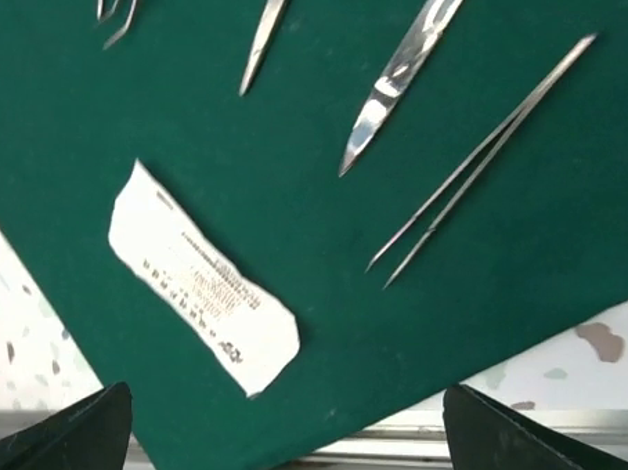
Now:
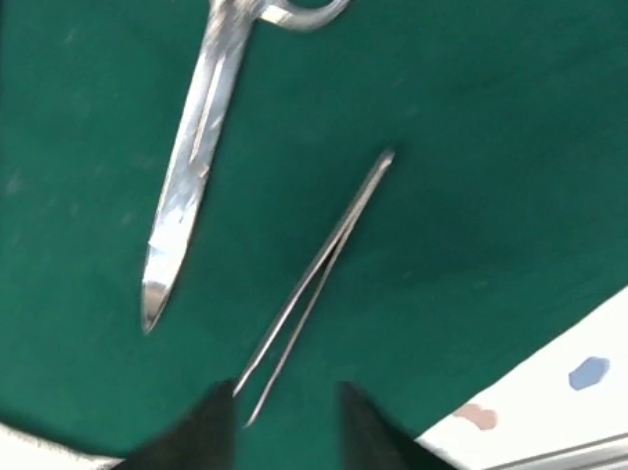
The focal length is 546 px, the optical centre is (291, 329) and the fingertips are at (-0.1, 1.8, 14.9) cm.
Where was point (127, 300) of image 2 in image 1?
[336, 141]
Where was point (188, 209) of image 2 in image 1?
[413, 65]
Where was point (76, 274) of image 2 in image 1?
[308, 109]
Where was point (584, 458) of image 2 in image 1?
out of view
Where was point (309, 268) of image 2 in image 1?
[481, 143]
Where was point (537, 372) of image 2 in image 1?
out of view
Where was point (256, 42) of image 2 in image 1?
out of view
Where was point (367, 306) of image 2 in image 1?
[525, 188]
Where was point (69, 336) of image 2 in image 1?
[281, 165]
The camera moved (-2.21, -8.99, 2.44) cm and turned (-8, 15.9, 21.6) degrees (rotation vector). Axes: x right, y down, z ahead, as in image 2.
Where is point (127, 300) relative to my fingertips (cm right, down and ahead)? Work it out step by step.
Same point in image 1: (336, 141)
Lens distortion: small
Corrected for the turn = (336, 141) rotated by (8, -15.9, -21.6) degrees = (89, 70)
Parallax in y = 70 - 300 = -230 px
Pixels from centre = 70 - 329 = -259 px
Depth = (focal length * move down - pixels from centre * move ahead) / parallax = (546 * (-8.99) - (-259) * 2.44) / (-230) = (-4908.54 - (-631.96)) / (-230) = -4276.58 / (-230) = 18.6 cm
Right of the camera = (x - centre x) * depth / focal length = (127 - 291) * 18.6 / 546 = -5.6 cm
Down from the camera = (y - centre y) * depth / focal length = (300 - 329) * 18.6 / 546 = -1.0 cm
From the fingertips = (right, down, depth) - fingertips = (-5.6, -1.0, 18.6) - (-0.1, 1.8, 14.9) = (-5.5, -2.8, 3.7) cm
Would closing now pinch that exact spot? no
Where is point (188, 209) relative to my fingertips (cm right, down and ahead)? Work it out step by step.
Same point in image 1: (413, 65)
Lens distortion: small
Corrected for the turn = (413, 65) rotated by (8, -15.9, -21.6) degrees = (137, -36)
Parallax in y = -36 - 209 = -245 px
Pixels from centre = -36 - 329 = -365 px
Depth = (focal length * move down - pixels from centre * move ahead) / parallax = (546 * (-8.99) - (-365) * 2.44) / (-245) = (-4908.54 - (-890.6)) / (-245) = -4017.94 / (-245) = 16.4 cm
Right of the camera = (x - centre x) * depth / focal length = (188 - 291) * 16.4 / 546 = -3.1 cm
Down from the camera = (y - centre y) * depth / focal length = (209 - 329) * 16.4 / 546 = -3.6 cm
From the fingertips = (right, down, depth) - fingertips = (-3.1, -3.6, 16.4) - (-0.1, 1.8, 14.9) = (-3.0, -5.4, 1.5) cm
Would closing now pinch that exact spot? no
